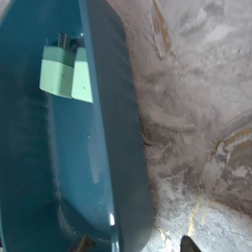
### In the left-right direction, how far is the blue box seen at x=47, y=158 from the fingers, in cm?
11.7 centimetres to the left, more or less.

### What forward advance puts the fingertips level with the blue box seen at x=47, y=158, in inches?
5.2 inches along the approach axis.

